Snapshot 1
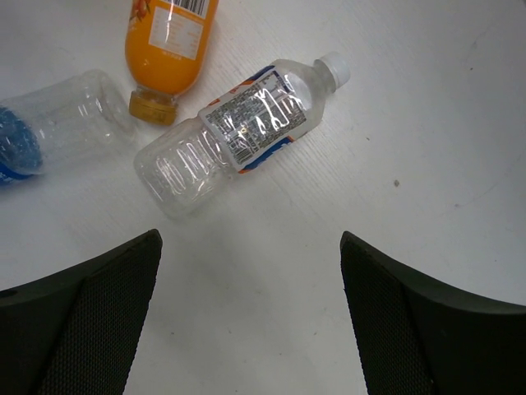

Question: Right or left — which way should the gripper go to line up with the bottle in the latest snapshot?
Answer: Left

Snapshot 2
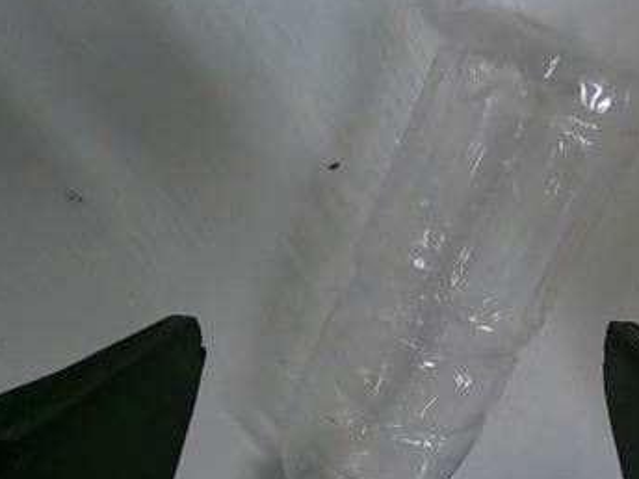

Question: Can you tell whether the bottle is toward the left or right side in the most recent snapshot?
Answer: Right

